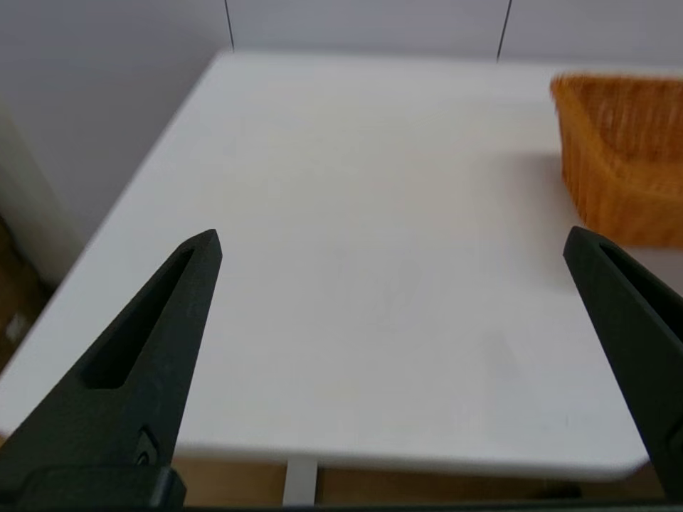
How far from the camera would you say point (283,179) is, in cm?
46.1
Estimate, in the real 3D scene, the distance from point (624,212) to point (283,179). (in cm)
30.2
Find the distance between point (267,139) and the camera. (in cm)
51.3
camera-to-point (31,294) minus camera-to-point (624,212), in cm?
88.3
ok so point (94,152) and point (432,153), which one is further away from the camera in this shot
point (94,152)
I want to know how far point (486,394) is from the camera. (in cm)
29.8
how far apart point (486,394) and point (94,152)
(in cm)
80.5
